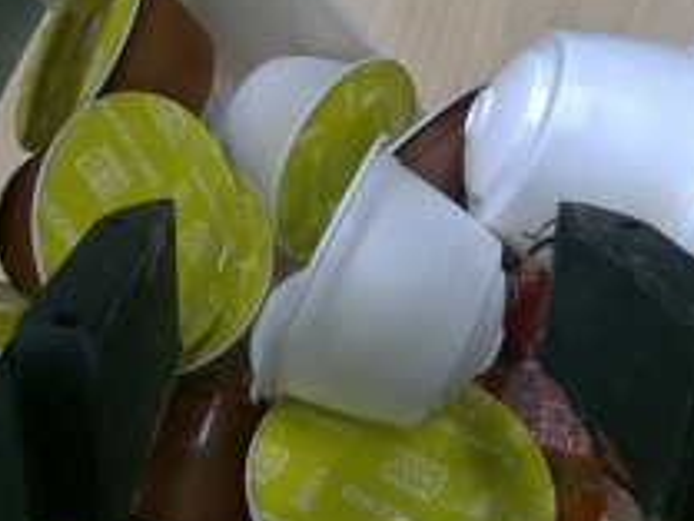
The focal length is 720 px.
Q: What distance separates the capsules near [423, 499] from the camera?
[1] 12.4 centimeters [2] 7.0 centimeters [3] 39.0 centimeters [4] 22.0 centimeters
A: 1
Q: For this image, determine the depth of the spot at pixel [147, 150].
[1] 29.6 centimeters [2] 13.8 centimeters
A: 2
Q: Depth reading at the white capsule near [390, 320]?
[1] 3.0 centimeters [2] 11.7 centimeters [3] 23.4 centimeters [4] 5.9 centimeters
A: 2
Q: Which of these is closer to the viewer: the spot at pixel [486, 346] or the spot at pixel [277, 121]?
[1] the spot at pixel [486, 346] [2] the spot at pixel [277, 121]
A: 1
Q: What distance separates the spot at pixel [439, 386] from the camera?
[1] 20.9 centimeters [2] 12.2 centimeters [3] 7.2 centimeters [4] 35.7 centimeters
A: 2
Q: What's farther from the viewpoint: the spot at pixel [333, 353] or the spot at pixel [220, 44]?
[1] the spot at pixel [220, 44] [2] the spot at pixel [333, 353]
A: 1
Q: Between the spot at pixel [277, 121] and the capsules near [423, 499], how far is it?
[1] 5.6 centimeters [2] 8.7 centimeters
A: 2
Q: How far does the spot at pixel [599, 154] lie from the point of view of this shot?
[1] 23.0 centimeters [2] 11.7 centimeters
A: 2
